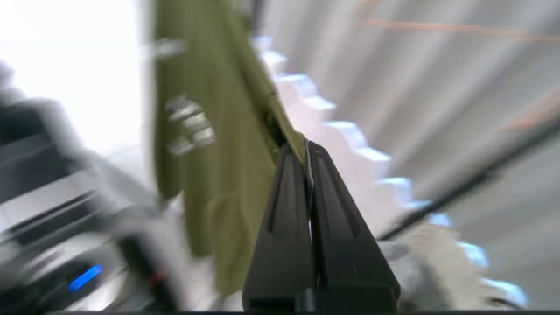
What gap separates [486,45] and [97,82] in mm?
1571

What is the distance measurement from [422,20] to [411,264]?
89.2 centimetres

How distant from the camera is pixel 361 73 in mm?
1290

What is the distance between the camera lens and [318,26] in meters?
1.389

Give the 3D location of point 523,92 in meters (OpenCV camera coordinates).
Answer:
(0.782, -0.202, 0.874)

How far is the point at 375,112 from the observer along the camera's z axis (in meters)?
1.345

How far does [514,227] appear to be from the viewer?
1.085 meters

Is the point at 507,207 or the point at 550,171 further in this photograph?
the point at 507,207

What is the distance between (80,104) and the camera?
1.226 meters

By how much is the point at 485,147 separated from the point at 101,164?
56.88 inches

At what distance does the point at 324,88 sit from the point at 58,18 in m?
1.437

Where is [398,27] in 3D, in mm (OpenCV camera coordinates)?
(481, -505, 1097)

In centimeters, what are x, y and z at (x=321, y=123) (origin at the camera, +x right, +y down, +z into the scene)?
(24.8, -17.9, 153.8)

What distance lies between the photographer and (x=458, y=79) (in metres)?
1.013

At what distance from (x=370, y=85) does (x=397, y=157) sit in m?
0.363

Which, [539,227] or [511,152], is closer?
[511,152]

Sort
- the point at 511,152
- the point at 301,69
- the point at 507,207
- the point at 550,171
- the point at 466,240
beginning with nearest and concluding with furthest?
the point at 511,152 < the point at 550,171 < the point at 507,207 < the point at 466,240 < the point at 301,69

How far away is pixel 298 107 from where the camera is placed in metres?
1.571

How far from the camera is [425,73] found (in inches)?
43.02

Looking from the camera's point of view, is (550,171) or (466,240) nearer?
(550,171)

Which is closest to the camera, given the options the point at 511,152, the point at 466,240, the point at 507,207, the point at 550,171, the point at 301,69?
the point at 511,152

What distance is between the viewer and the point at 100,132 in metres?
1.180

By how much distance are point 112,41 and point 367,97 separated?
1340 millimetres
